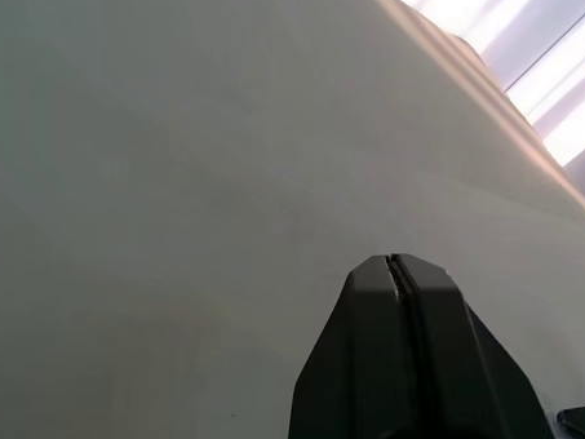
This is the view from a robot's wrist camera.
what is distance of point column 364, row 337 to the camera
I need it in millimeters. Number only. 67
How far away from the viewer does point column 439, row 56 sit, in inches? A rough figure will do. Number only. 34
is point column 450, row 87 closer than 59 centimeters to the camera no
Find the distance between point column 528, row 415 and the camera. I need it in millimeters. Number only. 60
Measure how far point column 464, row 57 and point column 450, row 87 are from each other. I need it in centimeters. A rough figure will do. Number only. 23
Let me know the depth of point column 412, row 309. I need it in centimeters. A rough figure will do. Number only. 7
